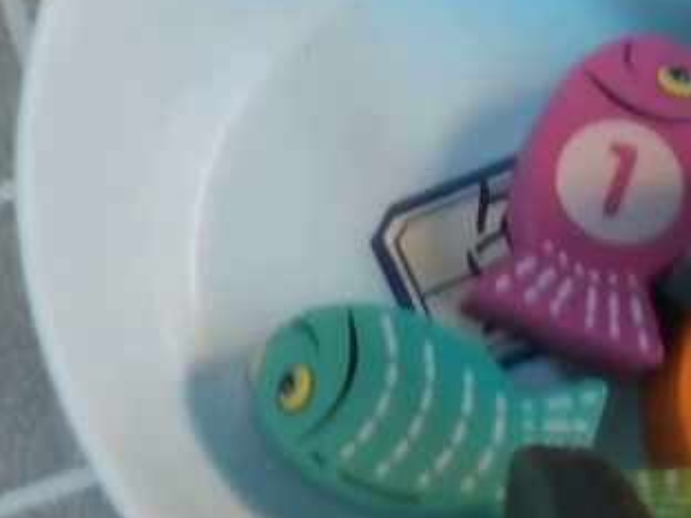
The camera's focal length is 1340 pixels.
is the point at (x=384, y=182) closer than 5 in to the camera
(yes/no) no
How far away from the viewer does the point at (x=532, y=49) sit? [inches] Maybe 7.1 in.
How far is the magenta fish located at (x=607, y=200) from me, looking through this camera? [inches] Around 6.4 in.
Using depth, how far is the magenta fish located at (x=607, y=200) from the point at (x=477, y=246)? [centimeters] Looks like 1.8 cm.
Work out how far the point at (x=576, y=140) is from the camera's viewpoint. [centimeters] Around 16.4 cm.
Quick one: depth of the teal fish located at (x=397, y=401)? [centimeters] Looks like 15.2 cm.
